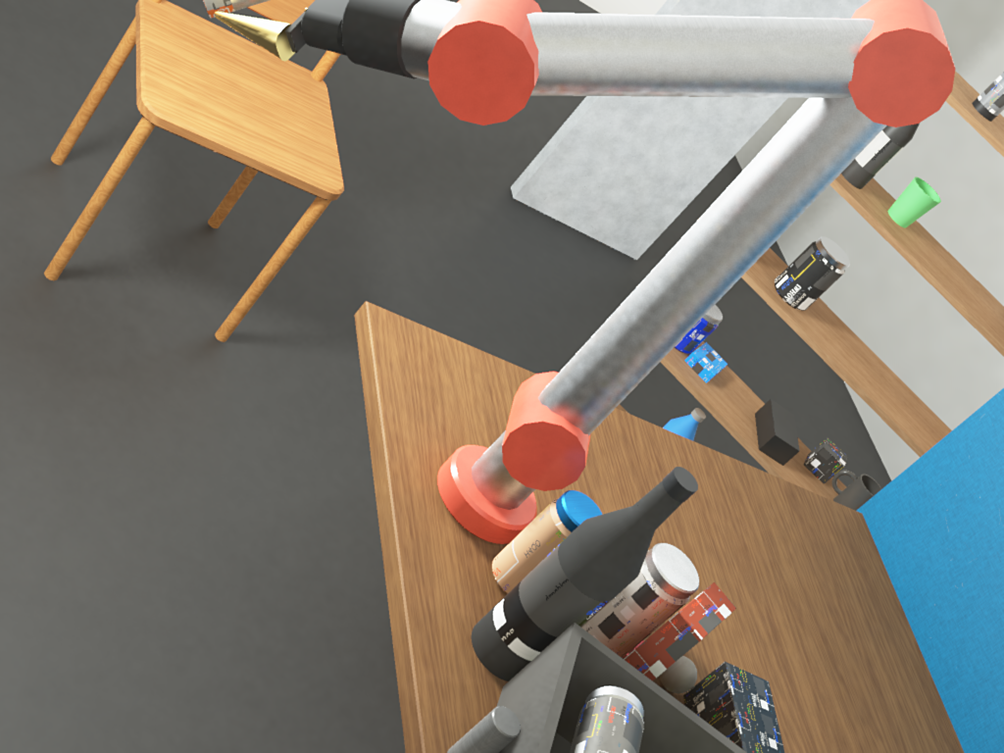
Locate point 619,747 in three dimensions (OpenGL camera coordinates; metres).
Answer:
(0.108, -0.341, -1.330)

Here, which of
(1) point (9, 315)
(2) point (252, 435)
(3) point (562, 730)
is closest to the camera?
(3) point (562, 730)

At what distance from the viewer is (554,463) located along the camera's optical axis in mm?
1567

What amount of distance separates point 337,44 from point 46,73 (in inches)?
89.42

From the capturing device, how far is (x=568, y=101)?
5.21 meters

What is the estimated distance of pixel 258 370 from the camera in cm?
309.8

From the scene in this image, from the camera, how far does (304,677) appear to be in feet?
8.51

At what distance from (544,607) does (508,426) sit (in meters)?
0.23

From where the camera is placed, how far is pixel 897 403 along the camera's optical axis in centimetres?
296.3

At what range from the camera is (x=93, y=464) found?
262.6 centimetres

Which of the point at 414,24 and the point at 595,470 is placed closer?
the point at 414,24

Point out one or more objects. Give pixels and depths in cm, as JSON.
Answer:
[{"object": "jar", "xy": [609, 723], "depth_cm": 135.3}, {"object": "bottle", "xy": [576, 578], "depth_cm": 141.3}]

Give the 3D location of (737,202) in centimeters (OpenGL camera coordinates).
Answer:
(22.9, 16.9, -140.3)

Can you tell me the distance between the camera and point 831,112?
52.57 inches

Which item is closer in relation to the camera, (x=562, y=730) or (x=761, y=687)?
(x=562, y=730)

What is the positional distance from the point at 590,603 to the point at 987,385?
343.3 centimetres

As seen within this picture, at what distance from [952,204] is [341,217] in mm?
2268

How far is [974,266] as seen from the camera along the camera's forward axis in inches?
186.38
